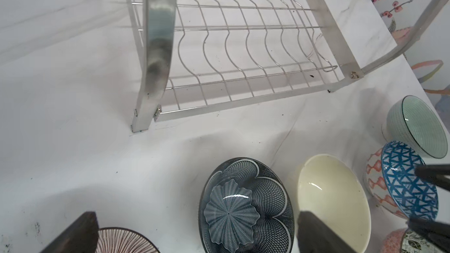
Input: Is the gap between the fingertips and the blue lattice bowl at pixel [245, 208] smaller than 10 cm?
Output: nope
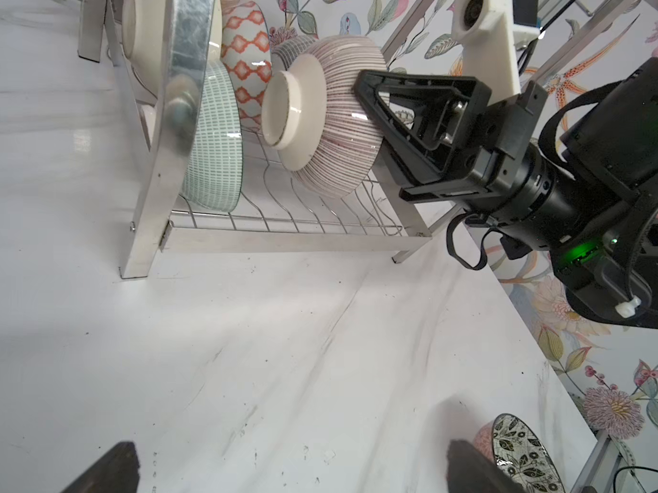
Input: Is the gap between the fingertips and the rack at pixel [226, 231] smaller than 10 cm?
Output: nope
